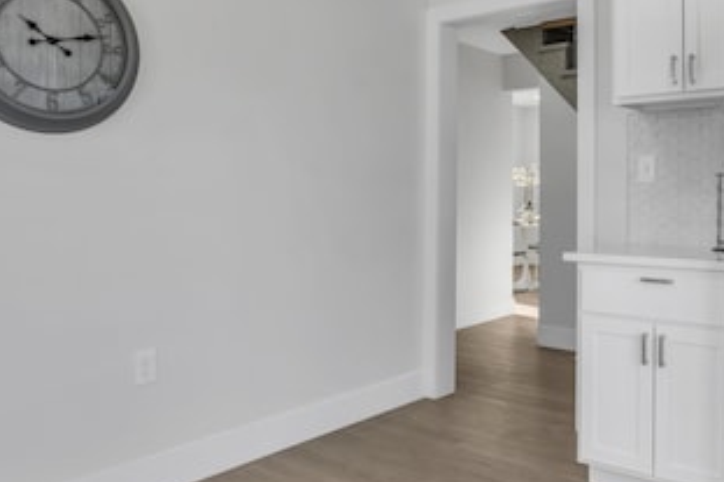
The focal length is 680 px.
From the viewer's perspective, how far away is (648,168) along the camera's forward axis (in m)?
2.89

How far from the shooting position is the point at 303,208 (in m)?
3.29

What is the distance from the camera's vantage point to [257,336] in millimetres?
3132

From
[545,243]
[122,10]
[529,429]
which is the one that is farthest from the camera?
[545,243]

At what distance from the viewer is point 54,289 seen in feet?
8.31

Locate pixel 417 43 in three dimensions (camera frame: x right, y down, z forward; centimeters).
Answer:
(33, -113, 379)

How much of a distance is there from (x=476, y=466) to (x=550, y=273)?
2.42 metres

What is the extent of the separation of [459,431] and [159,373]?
4.65ft

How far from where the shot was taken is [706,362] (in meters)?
2.21

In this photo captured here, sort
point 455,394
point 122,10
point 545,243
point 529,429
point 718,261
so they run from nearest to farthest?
point 718,261
point 122,10
point 529,429
point 455,394
point 545,243

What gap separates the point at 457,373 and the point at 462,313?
1.48 m

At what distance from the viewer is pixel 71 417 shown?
2.59 m

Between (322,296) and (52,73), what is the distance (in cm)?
152

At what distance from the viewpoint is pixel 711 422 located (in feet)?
7.28

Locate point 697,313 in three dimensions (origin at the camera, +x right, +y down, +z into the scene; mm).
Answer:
(1169, 252, 2228)

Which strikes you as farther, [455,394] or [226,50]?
[455,394]

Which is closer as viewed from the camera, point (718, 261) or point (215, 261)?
point (718, 261)

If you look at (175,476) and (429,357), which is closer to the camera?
(175,476)

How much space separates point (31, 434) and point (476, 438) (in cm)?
180

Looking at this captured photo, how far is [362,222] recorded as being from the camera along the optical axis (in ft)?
11.7

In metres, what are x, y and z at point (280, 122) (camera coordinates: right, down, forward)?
(-0.35, -0.55, 3.16)

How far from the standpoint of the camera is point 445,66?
3.81 m

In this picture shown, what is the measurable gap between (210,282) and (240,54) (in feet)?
3.20
